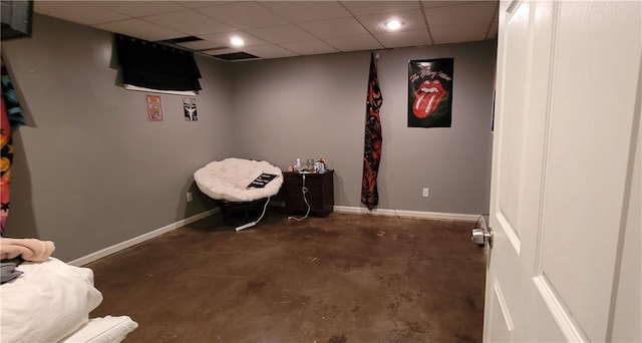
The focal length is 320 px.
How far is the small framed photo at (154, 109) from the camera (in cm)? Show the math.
Endpoints: (153, 95), (155, 121)
True size ≈ 30.9 cm
Size in pixels = √((155 - 153)² + (121 - 95)²) = 26 px
Depth = focal length × true size / size in pixels = 320 × 30.9 / 26 = 380.3 cm
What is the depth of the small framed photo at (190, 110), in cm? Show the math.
Endpoints: (189, 97), (191, 121)
True size ≈ 31.9 cm
Size in pixels = √((191 - 189)² + (121 - 97)²) = 24 px
Depth = focal length × true size / size in pixels = 320 × 31.9 / 24 = 425.3 cm
